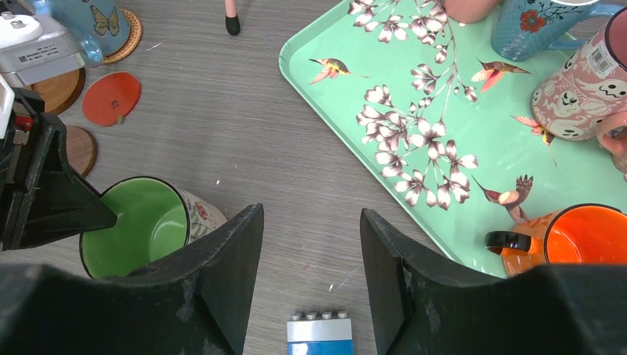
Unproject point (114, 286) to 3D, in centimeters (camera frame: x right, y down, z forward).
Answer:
(-2.7, 1.5, 4.3)

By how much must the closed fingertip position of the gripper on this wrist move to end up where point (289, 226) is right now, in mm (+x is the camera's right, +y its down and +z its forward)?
(-27, 40, 226)

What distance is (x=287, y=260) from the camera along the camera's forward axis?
1.196 ft

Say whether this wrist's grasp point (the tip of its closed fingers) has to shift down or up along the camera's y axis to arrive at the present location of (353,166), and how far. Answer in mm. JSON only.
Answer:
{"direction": "up", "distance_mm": 31}

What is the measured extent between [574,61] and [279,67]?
332 millimetres

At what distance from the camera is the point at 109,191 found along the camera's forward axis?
0.934ft

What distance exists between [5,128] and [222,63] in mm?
298

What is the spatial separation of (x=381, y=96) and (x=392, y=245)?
34.3 centimetres

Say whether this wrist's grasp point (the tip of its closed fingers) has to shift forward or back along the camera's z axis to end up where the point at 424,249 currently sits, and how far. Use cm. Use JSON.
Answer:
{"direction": "back", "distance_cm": 5.5}

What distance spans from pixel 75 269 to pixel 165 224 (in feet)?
0.489

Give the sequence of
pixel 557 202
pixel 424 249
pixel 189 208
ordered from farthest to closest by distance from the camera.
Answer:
pixel 557 202, pixel 189 208, pixel 424 249

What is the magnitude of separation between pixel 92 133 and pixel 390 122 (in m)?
0.401

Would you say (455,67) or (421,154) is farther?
(455,67)

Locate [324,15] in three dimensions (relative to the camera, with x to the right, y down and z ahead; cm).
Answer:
(1.2, -22.2, 43.4)

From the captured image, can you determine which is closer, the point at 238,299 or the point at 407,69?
the point at 238,299

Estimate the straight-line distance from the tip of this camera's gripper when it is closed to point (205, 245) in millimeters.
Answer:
63

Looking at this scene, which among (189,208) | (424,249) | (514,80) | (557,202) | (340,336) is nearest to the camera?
(424,249)

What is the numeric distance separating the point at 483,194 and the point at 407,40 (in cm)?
22.5

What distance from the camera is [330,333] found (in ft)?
1.020

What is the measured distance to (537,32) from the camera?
344 millimetres

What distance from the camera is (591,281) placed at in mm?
33

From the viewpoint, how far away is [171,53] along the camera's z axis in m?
0.460

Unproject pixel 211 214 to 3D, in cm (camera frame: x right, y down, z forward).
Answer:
(-10.8, 3.7, 33.2)

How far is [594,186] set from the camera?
35.5cm

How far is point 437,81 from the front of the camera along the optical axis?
40.7 centimetres

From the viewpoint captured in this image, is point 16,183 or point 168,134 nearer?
point 16,183

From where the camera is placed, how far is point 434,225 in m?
0.359
